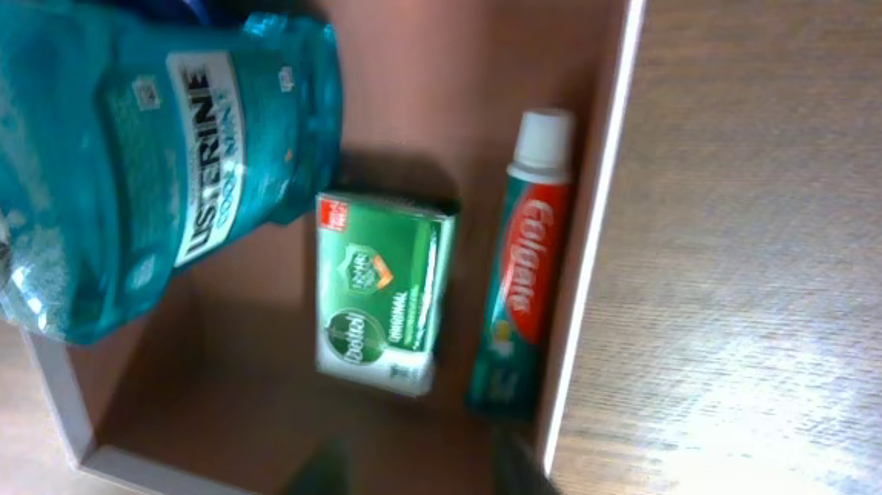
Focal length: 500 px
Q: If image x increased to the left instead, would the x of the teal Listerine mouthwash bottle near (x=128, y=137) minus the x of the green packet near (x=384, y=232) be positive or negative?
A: Positive.
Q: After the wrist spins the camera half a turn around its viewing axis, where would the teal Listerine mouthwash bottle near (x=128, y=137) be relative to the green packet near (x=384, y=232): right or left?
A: Right.
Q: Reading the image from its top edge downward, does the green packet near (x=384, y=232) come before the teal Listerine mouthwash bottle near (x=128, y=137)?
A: No.
